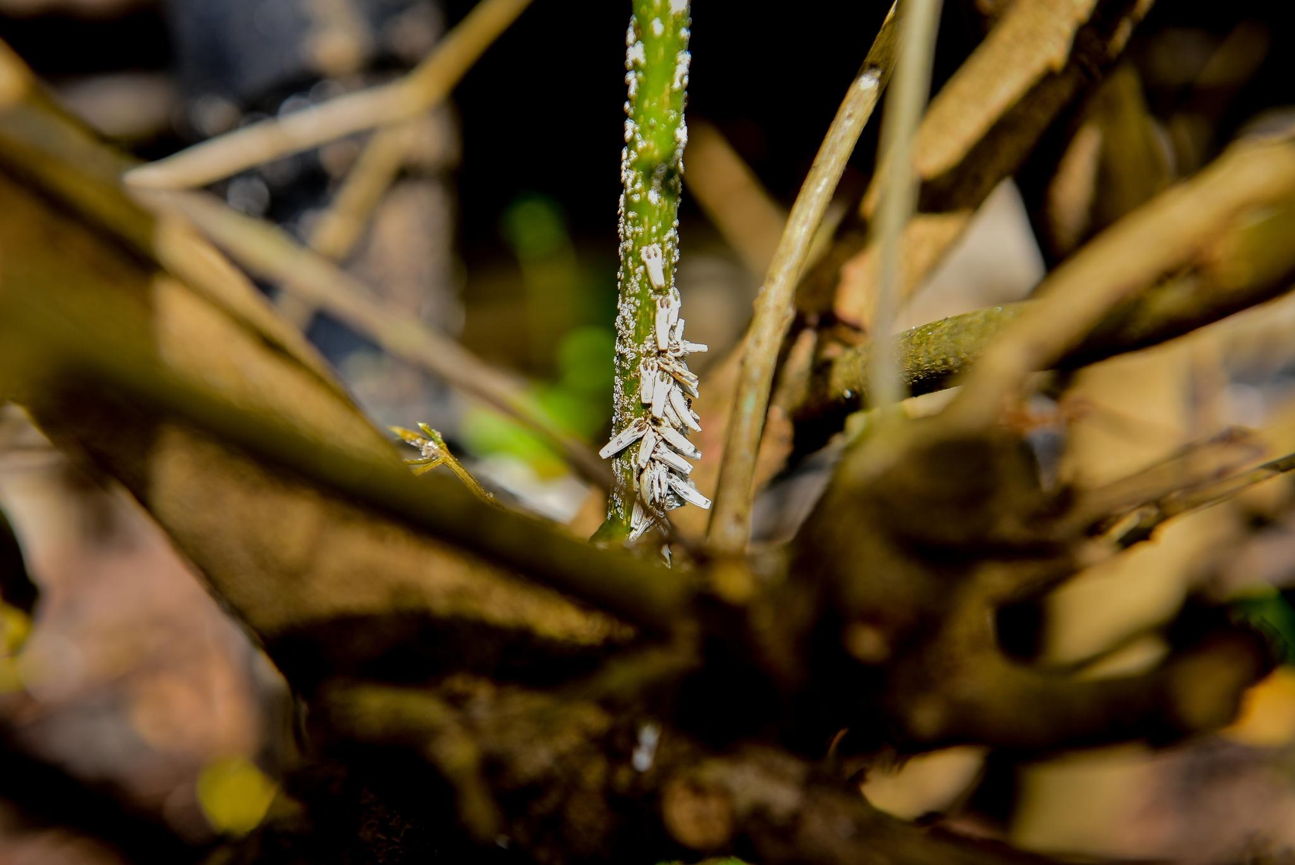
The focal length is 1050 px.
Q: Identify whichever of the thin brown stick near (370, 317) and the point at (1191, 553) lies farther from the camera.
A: point at (1191, 553)
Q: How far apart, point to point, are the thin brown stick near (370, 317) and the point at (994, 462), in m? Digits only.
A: 0.065
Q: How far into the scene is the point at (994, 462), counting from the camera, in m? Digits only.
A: 0.074
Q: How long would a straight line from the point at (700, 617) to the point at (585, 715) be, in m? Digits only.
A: 0.013
